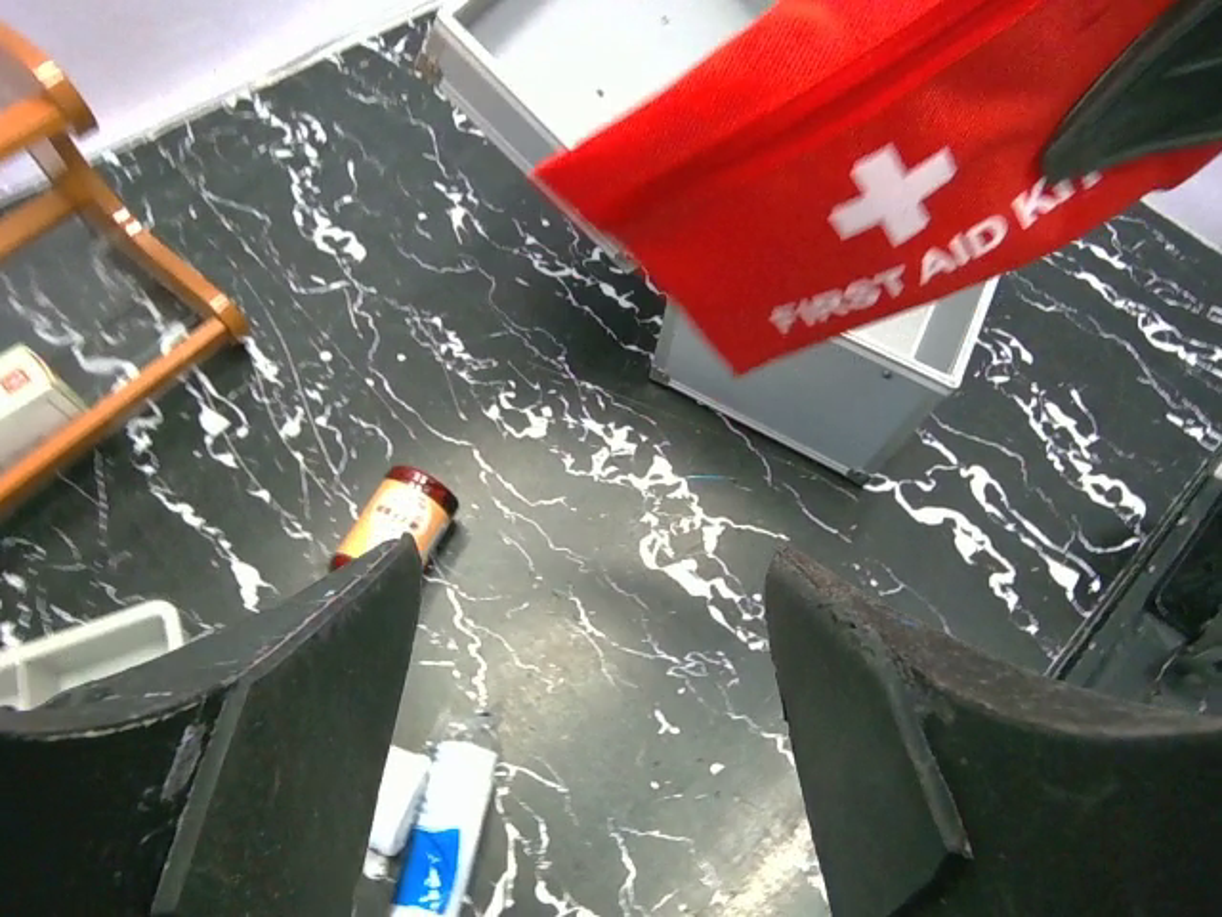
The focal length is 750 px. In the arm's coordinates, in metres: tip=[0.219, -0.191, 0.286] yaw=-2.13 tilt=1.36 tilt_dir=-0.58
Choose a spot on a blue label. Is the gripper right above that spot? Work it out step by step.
Blue label: pixel (426, 883)
Spot straight below the gripper: (537, 743)
Error right in the image ≈ -0.048 m
Error up in the image ≈ -0.065 m
Image right, in the arm's axes = (cos(yaw), sin(yaw)) = (cos(-2.13), sin(-2.13)) = (-0.531, -0.848)
Image up, in the arm's axes = (-sin(yaw), cos(yaw)) = (0.848, -0.531)
Move = error right × image right + error up × image up = -0.048 × (-0.531, -0.848) + (-0.065) × (0.848, -0.531) = (-0.030, 0.075) m
Goal = tip + move = (0.219, -0.191) + (-0.030, 0.075) = (0.189, -0.116) m
Length of the move = √((-0.030)² + 0.075²) = 0.081 m
Lined up (within 0.02 m)? 0.081 ≥ 0.02, so no
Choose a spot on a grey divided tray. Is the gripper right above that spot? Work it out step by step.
Grey divided tray: pixel (541, 71)
Spot straight below the gripper: (537, 743)
Error right in the image ≈ -0.019 m
Error up in the image ≈ 0.332 m
Image right, in the arm's axes = (cos(yaw), sin(yaw)) = (cos(-2.13), sin(-2.13)) = (-0.531, -0.848)
Image up, in the arm's axes = (-sin(yaw), cos(yaw)) = (0.848, -0.531)
Move = error right × image right + error up × image up = -0.019 × (-0.531, -0.848) + 0.332 × (0.848, -0.531) = (0.292, -0.160) m
Goal = tip + move = (0.219, -0.191) + (0.292, -0.160) = (0.511, -0.351) m
Length of the move = √(0.292² + (-0.160)²) = 0.333 m
Lined up (within 0.02 m)? 0.333 ≥ 0.02, so no
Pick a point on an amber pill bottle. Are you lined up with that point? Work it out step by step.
Amber pill bottle: pixel (413, 505)
Spot straight below the gripper: (537, 743)
Error right in the image ≈ -0.073 m
Error up in the image ≈ 0.113 m
Image right, in the arm's axes = (cos(yaw), sin(yaw)) = (cos(-2.13), sin(-2.13)) = (-0.531, -0.848)
Image up, in the arm's axes = (-sin(yaw), cos(yaw)) = (0.848, -0.531)
Move = error right × image right + error up × image up = -0.073 × (-0.531, -0.848) + 0.113 × (0.848, -0.531) = (0.135, 0.002) m
Goal = tip + move = (0.219, -0.191) + (0.135, 0.002) = (0.354, -0.189) m
Length of the move = √(0.135² + 0.002²) = 0.135 m
Lined up (within 0.02 m)? 0.135 ≥ 0.02, so no
